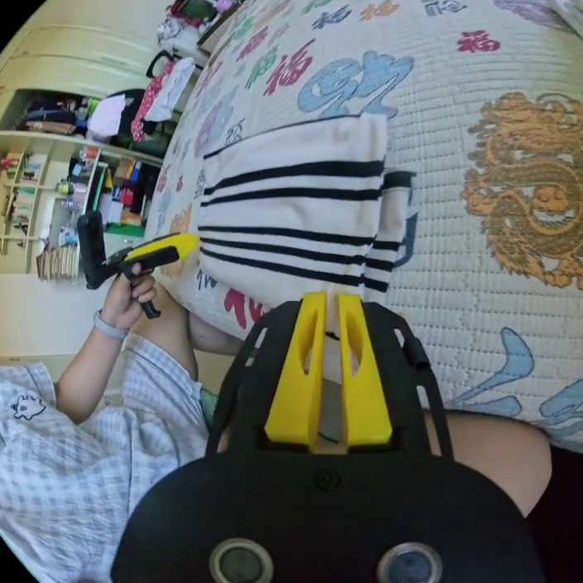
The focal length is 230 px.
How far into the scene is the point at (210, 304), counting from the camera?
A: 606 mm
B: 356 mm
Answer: B: 356 mm
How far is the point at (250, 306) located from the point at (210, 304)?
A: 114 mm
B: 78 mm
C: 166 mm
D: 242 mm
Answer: A: 114 mm
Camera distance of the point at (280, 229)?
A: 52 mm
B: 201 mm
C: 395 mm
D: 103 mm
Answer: B: 201 mm
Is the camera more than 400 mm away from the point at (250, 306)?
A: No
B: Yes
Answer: A: No
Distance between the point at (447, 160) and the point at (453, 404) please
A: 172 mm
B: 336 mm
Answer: A: 172 mm
